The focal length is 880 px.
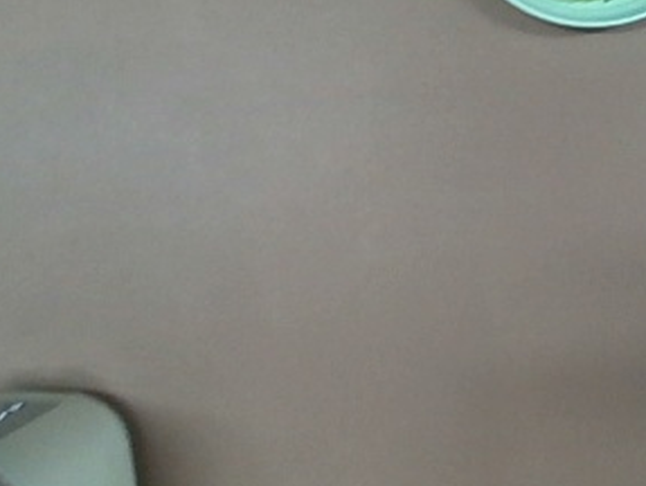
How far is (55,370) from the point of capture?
26.32 inches

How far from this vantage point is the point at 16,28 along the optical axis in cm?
65.7

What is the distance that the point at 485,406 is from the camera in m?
0.622

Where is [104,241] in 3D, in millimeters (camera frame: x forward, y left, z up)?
(657, 157, 0)

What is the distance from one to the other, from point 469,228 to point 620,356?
143 mm

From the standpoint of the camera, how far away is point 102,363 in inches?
26.10

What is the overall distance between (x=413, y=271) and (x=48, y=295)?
0.268 metres

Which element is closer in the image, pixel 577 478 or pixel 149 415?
pixel 577 478

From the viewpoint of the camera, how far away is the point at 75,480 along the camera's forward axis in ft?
1.856

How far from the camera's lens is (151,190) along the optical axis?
65.0 cm

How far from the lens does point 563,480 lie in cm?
61.7

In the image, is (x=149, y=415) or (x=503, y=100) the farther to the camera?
(x=149, y=415)

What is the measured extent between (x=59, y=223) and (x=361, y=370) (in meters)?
0.244

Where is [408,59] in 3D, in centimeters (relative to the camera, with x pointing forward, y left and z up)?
(61.8, -6.1, 13.0)

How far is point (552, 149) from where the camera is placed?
0.606 meters

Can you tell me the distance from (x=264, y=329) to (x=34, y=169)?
7.99 inches

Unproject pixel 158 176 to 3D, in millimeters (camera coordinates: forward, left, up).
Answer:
(649, 117, 48)

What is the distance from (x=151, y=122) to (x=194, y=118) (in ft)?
0.103

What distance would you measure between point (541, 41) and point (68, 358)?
0.413 meters

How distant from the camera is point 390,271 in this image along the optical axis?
627 mm
